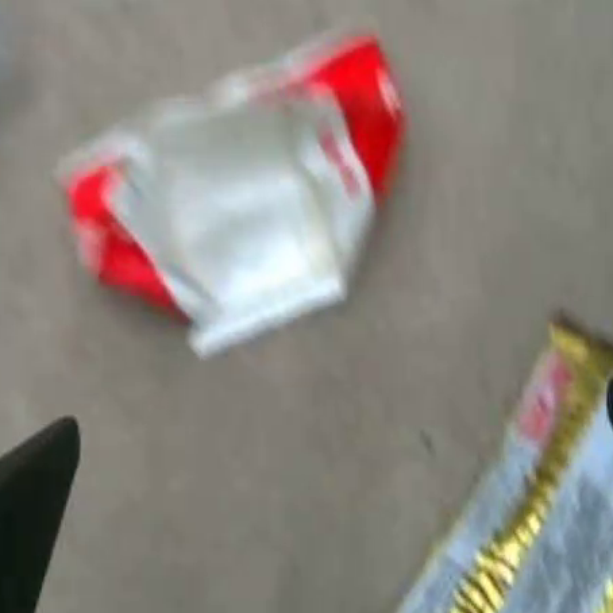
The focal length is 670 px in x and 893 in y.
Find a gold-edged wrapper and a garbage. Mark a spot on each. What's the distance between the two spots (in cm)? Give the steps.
Gold-edged wrapper: pixel (484, 581), depth ≈ 23.6 cm
Garbage: pixel (223, 205), depth ≈ 27.8 cm
Difference across the image ≈ 14.4 cm
Depth difference = 27.8 − 23.6 = 4.2 cm
Distance = √(difference across the image² + depth difference²) = √(14.4² + 4.2²) = 15.0 cm
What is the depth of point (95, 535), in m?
0.270
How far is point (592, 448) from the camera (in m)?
0.248
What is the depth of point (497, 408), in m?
0.273
